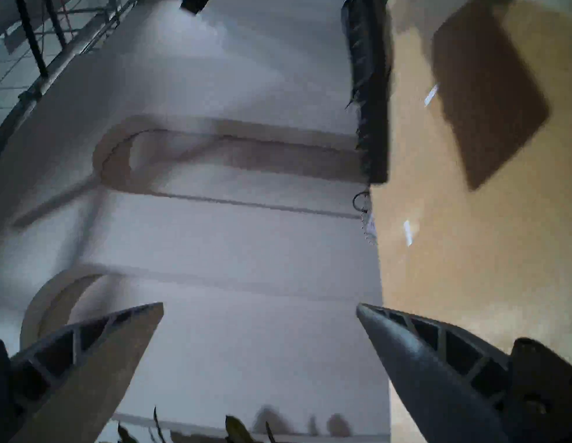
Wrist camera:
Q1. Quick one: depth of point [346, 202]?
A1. 2.226 m

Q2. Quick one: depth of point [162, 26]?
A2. 3.134 m

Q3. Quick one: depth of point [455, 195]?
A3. 0.350 m

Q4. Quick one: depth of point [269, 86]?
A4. 2.505 m

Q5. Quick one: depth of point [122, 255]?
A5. 1.545 m

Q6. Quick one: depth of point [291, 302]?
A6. 1.768 m

